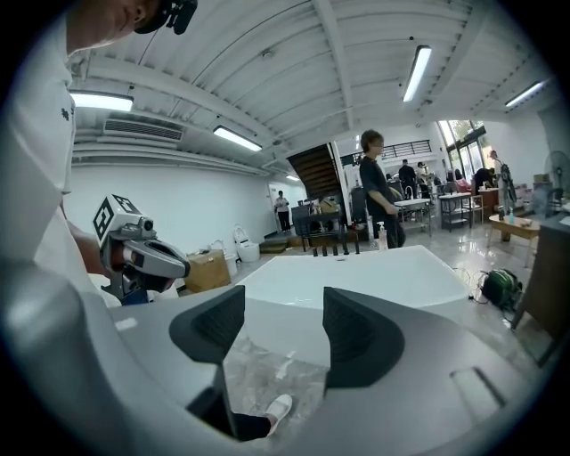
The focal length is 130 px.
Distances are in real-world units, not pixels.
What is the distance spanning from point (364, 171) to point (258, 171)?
11.793 ft

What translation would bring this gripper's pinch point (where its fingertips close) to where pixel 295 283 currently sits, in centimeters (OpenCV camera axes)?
(8.8, 37.8, 81.3)

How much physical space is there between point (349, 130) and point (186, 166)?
3.838m

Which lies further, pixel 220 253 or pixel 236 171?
pixel 236 171

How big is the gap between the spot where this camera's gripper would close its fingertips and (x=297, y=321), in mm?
786

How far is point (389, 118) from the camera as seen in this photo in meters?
2.221

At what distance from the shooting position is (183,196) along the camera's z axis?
242.8 cm

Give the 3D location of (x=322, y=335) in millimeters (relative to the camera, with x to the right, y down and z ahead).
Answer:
(223, 640, 626)

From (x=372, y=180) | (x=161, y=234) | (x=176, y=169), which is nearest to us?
(x=372, y=180)

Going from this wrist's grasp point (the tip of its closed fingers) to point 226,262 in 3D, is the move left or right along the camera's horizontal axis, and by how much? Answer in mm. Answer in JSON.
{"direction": "left", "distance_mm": 1158}

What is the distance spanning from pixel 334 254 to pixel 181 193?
303.4 cm

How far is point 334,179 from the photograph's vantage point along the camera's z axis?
4.661 meters

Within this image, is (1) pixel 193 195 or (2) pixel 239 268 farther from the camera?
(2) pixel 239 268

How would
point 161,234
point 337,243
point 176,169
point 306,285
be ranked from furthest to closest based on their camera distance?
point 337,243
point 176,169
point 161,234
point 306,285

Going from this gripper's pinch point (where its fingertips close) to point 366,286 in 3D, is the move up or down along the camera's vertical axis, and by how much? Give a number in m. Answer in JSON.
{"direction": "down", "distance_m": 0.324}

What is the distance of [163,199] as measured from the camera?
206.2 cm

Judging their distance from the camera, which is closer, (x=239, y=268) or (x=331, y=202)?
(x=239, y=268)

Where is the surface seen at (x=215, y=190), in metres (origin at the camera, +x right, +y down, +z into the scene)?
(-1.745, -0.866, 3.193)

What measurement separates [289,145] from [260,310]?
151.14 inches

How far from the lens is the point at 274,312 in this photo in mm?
755

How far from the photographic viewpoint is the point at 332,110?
2.171 metres

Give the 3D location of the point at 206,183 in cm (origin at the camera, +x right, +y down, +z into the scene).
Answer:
(-190.1, -97.7, 295.9)

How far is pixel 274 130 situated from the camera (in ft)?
8.701

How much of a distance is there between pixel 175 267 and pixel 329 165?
4795 millimetres

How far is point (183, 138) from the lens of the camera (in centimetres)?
201.8

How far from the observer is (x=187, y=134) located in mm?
1950

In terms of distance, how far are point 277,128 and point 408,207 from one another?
3395 millimetres
